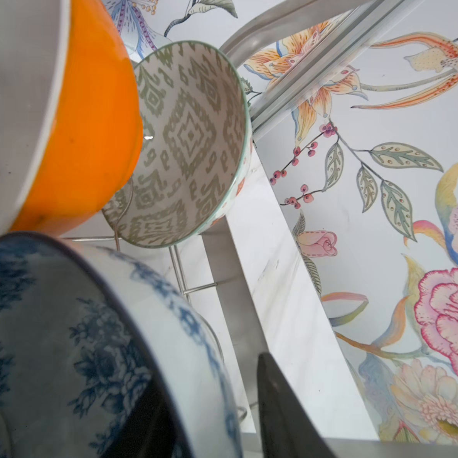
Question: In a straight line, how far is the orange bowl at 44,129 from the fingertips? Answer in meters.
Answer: 0.092 m

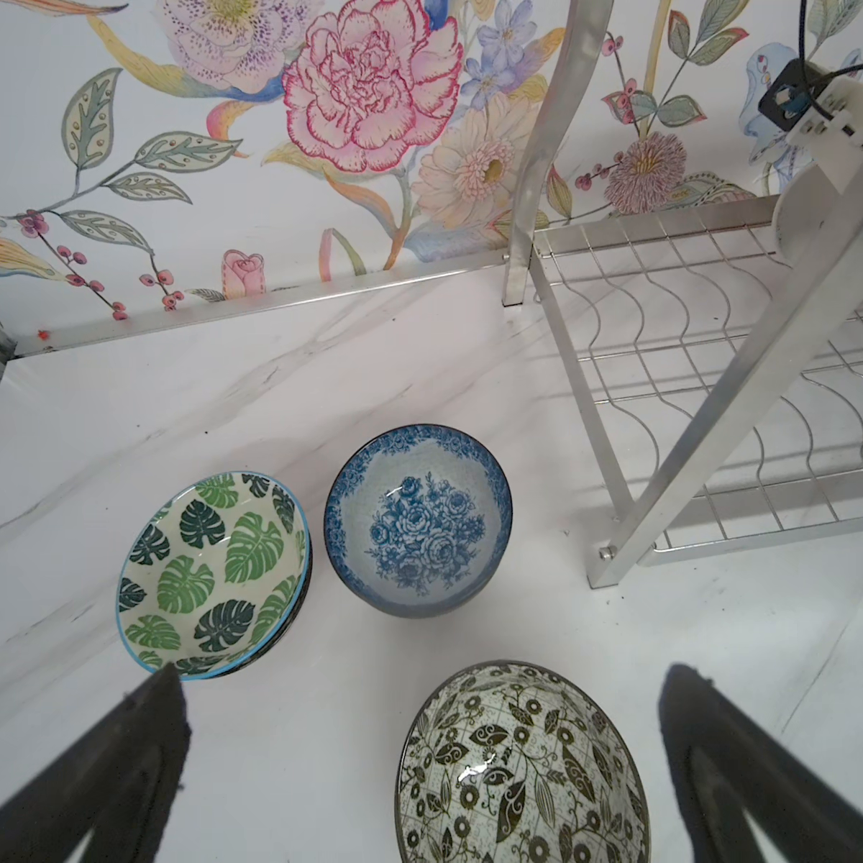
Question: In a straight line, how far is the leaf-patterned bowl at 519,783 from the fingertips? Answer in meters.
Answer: 0.227 m

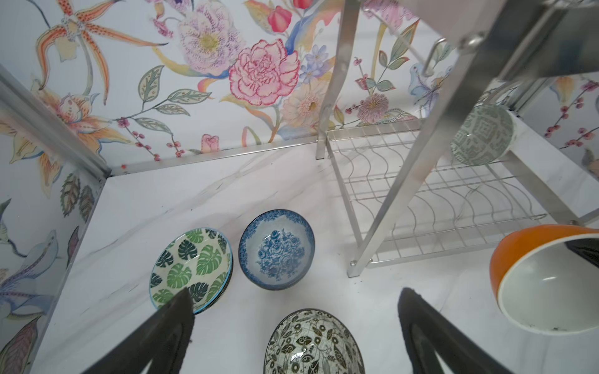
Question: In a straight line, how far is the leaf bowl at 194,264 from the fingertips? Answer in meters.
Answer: 0.321 m

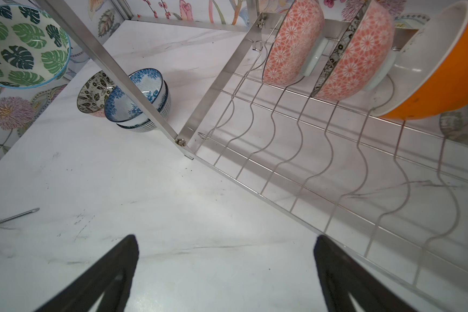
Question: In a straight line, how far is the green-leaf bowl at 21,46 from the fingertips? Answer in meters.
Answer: 0.419 m

